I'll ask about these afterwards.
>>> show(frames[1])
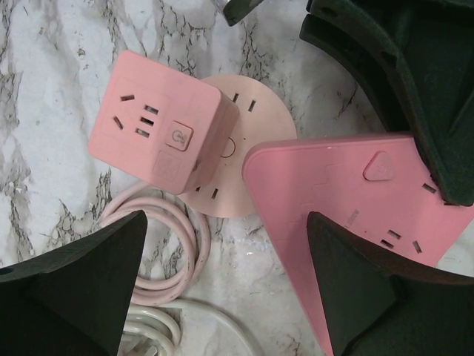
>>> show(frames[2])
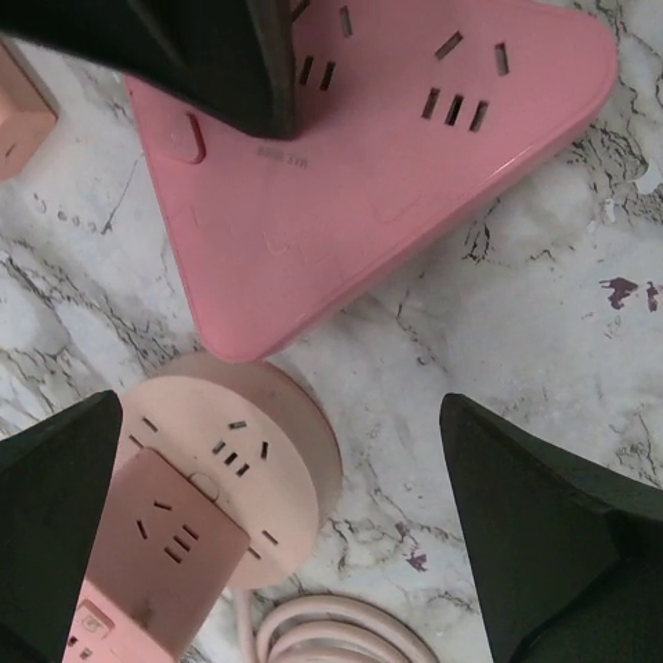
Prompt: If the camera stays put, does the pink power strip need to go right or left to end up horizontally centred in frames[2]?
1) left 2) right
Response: 1

